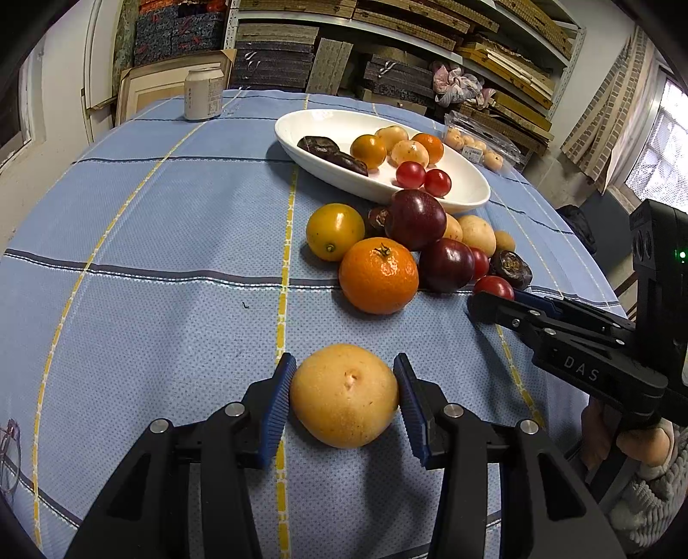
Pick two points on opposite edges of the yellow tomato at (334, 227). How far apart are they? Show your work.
Physical size ≈ 3.7 cm
Endpoints: (312, 250), (354, 209)
Size in the image = √((354 - 312)² + (250 - 209)²) = 59 px
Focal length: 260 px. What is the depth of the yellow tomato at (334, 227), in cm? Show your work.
Distance = focal length × physical size / size in the image = 260 × 3.7 / 59 = 16.3 cm
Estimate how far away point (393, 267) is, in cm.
13.7
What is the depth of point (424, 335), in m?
0.159
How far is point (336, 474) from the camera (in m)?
0.099
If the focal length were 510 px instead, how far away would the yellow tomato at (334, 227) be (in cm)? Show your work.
Distance = focal length × physical size / size in the image = 510 × 3.7 / 59 = 32.0 cm
